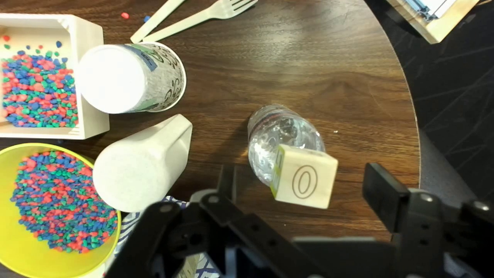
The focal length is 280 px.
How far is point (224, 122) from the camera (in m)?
0.38
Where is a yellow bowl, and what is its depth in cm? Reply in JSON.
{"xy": [58, 216], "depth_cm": 38.6}
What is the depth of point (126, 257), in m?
0.09
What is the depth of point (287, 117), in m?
0.23
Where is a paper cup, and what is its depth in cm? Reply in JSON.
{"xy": [165, 77], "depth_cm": 30.6}
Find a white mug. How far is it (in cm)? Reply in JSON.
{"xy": [143, 165], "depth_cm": 28.5}
